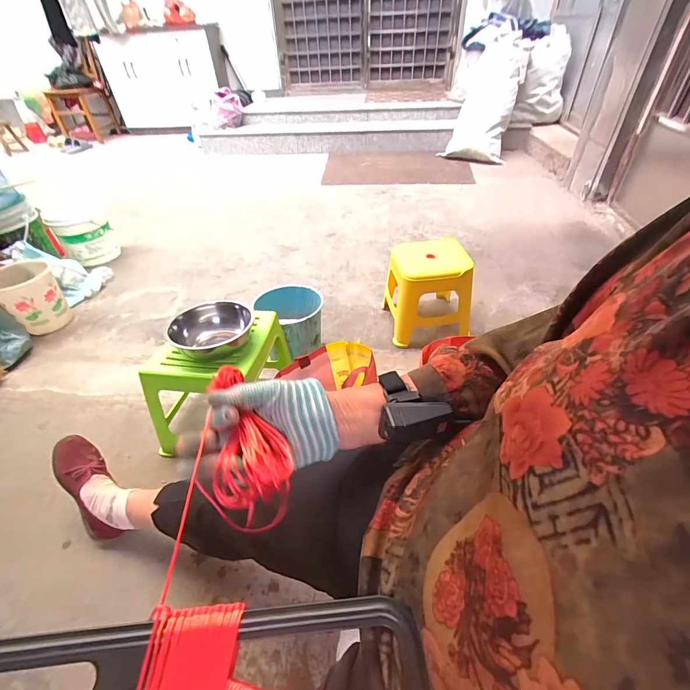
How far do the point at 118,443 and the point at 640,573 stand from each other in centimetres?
117.1

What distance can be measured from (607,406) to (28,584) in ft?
3.539

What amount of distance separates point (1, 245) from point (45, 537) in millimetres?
1355

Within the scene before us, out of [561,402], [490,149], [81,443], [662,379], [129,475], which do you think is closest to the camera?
[662,379]

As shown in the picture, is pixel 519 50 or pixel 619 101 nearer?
pixel 619 101

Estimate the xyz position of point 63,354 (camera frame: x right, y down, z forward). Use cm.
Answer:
(-105.0, 3.4, 133.0)

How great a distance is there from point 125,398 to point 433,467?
1.096 m

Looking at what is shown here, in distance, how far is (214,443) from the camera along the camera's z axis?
0.337 meters

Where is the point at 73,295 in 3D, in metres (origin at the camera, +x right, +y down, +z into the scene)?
(-1.194, -0.219, 1.571)

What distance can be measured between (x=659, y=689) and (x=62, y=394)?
1.434 m

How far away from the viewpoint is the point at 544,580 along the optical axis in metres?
0.162

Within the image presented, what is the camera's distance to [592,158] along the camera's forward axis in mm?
1862

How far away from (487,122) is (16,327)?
268.9cm

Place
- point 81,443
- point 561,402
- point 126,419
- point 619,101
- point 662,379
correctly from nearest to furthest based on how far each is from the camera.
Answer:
1. point 662,379
2. point 561,402
3. point 81,443
4. point 126,419
5. point 619,101

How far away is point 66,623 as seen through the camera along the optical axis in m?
0.679

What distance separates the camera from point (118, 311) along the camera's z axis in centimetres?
157.8

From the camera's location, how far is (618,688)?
125mm

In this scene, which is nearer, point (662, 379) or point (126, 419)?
point (662, 379)

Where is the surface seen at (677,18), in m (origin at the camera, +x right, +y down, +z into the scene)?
(1.350, -1.326, 1.450)

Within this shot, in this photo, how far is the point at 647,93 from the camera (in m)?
1.605

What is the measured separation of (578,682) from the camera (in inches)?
5.34

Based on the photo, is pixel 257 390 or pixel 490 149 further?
pixel 490 149

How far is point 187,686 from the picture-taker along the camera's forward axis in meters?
0.217
